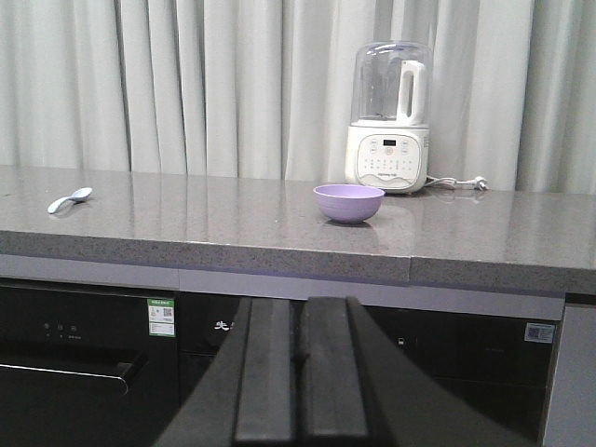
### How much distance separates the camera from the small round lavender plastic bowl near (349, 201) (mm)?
812 millimeters

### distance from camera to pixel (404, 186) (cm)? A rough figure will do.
111 centimeters

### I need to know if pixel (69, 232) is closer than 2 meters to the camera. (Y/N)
Y

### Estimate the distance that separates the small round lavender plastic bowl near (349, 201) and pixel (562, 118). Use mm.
756 millimeters

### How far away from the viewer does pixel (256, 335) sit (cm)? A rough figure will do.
10 centimeters

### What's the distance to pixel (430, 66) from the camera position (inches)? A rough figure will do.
44 inches

